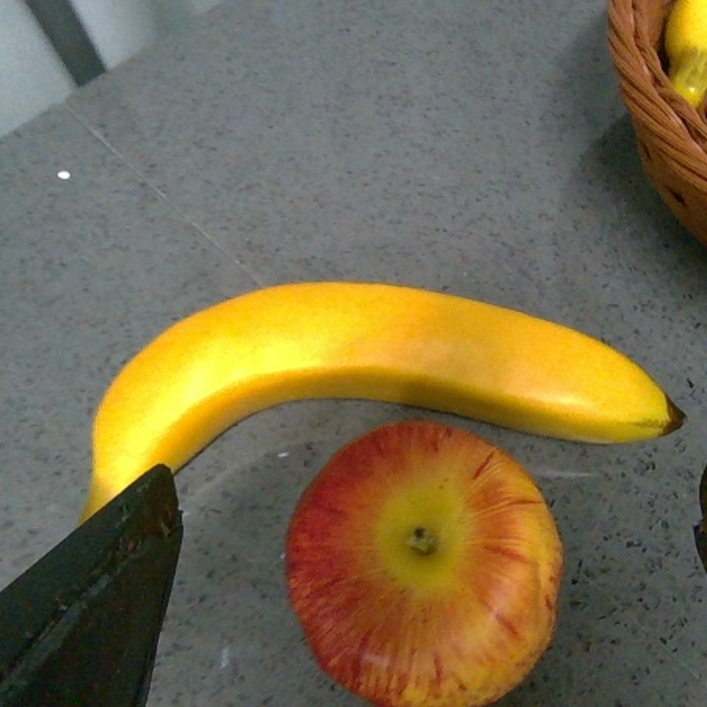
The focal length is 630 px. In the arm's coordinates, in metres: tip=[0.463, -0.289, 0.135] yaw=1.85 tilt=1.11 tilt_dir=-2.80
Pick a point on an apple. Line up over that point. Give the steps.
Apple: pixel (425, 561)
Going straight down, the gripper lands at: (429, 548)
Gap right in the image ≈ -0.001 m
Gap up in the image ≈ -0.003 m
Image right, in the arm's axes = (cos(yaw), sin(yaw)) = (cos(1.85), sin(1.85)) = (-0.276, 0.961)
Image up, in the arm's axes = (-sin(yaw), cos(yaw)) = (-0.961, -0.276)
Move = gap right × image right + gap up × image up = -0.001 × (-0.276, 0.961) + (-0.003) × (-0.961, -0.276) = (0.003, 0.000) m
New position = tip + move = (0.463, -0.289) + (0.003, 0.000) = (0.466, -0.289) m
Length of the move = √(0.003² + 0.000²) = 0.003 m
Lined up before the move (within 0.02 m)? 0.003 < 0.02, so yes
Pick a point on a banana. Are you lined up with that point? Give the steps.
Banana: pixel (372, 356)
Going straight down, the gripper lands at: (429, 548)
Gap right in the image ≈ -0.016 m
Gap up in the image ≈ 0.068 m
Image right, in the arm's axes = (cos(yaw), sin(yaw)) = (cos(1.85), sin(1.85)) = (-0.276, 0.961)
Image up, in the arm's axes = (-sin(yaw), cos(yaw)) = (-0.961, -0.276)
Move = gap right × image right + gap up × image up = -0.016 × (-0.276, 0.961) + 0.068 × (-0.961, -0.276) = (-0.061, -0.034) m
New position = tip + move = (0.463, -0.289) + (-0.061, -0.034) = (0.402, -0.323) m
Length of the move = √((-0.061)² + (-0.034)²) = 0.070 m
Lined up (within 0.02 m)? 0.070 ≥ 0.02, so no
